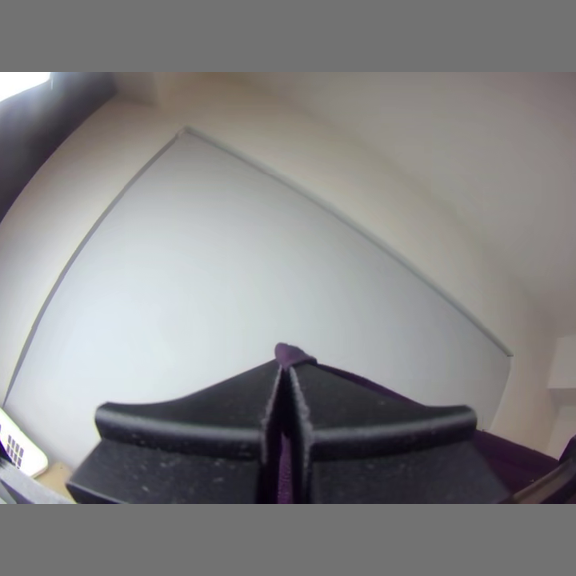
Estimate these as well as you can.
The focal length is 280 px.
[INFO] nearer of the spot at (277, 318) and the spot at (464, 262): spot at (277, 318)
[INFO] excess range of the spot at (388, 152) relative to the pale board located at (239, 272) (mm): 147
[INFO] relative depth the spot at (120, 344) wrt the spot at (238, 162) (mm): -266
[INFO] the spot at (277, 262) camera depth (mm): 936
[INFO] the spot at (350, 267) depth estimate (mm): 990
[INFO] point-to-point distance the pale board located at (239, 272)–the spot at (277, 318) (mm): 194
